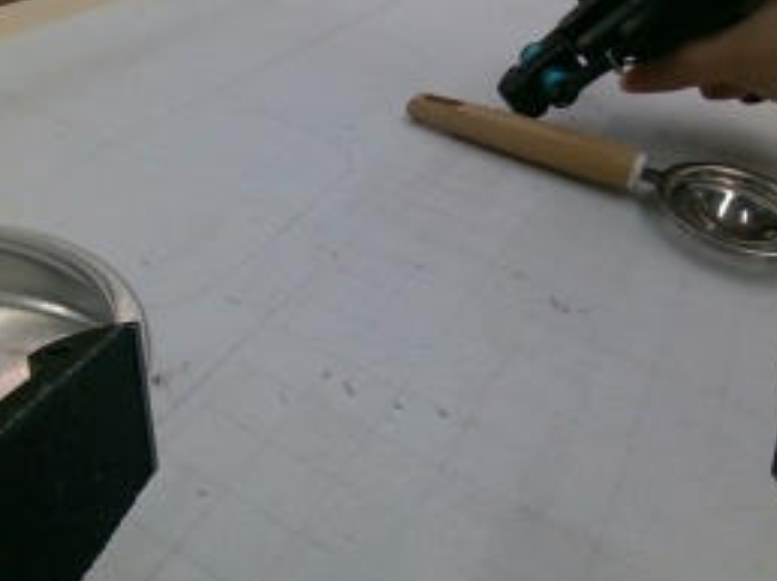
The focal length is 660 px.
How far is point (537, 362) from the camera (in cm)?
23.3
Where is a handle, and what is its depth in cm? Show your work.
Position in the image: (597, 161)
Endpoints: (407, 109), (640, 171)
Span in the image = sqrt((640 - 407)^2 + (171 - 109)^2) = 241 px
True span: about 12.7 cm
Depth = focal length * true span / span in the image = 660 * 12.7 / 241 = 34.8 cm
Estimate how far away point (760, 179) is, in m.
0.327
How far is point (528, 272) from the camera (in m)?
0.273
